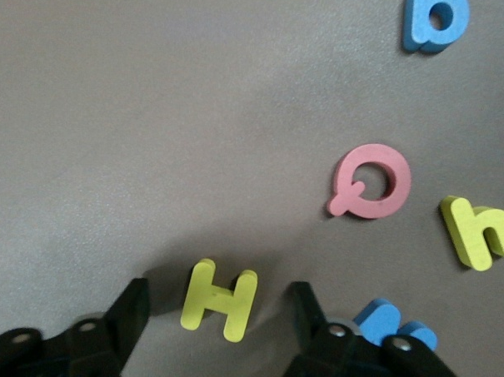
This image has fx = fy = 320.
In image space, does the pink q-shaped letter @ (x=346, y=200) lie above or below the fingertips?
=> Above
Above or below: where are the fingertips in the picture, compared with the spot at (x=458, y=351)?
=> Above
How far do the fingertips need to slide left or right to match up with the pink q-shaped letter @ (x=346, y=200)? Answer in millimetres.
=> Right 57 millimetres
